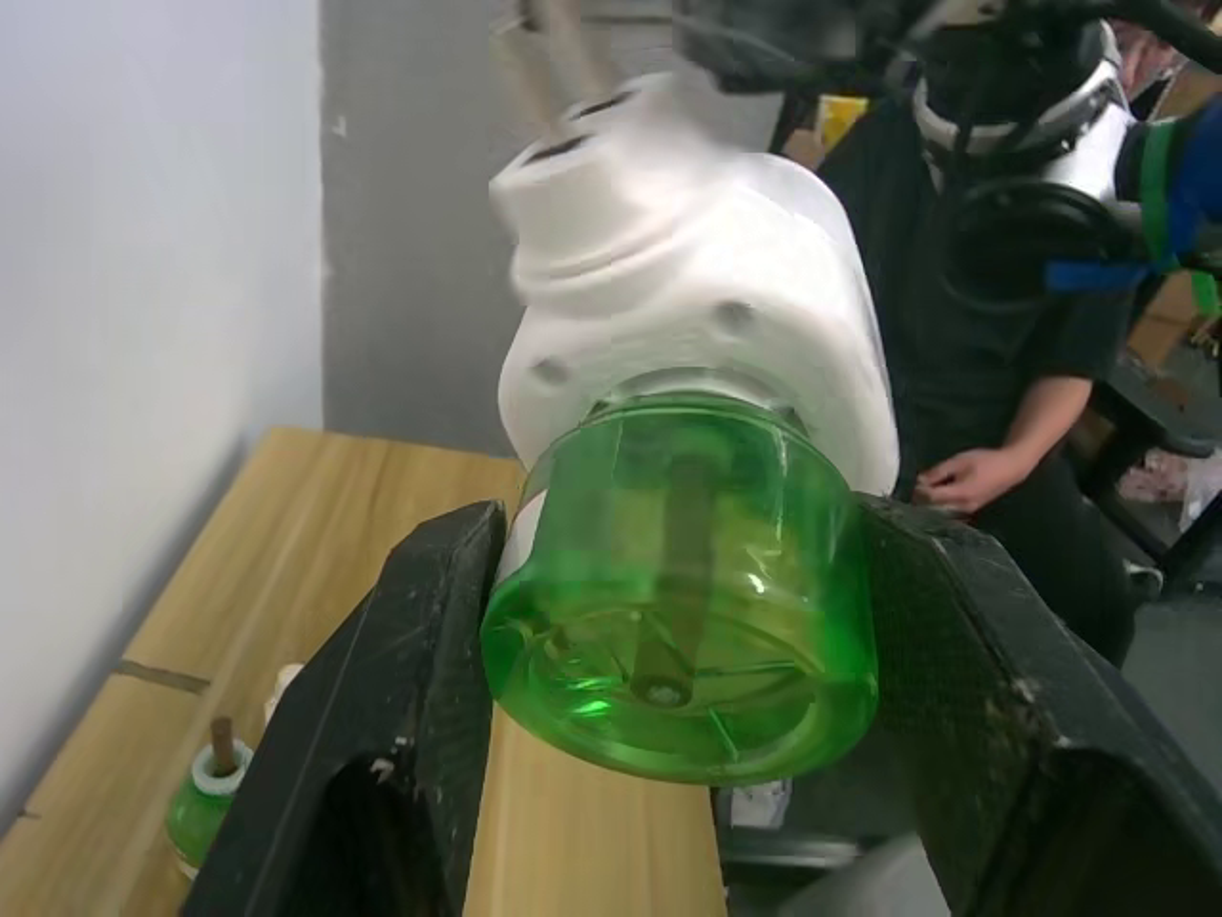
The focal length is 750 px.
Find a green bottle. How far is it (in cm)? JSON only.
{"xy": [673, 616], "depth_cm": 7.6}
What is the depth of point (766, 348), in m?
0.10
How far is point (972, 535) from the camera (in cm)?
7.7
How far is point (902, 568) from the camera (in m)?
0.08
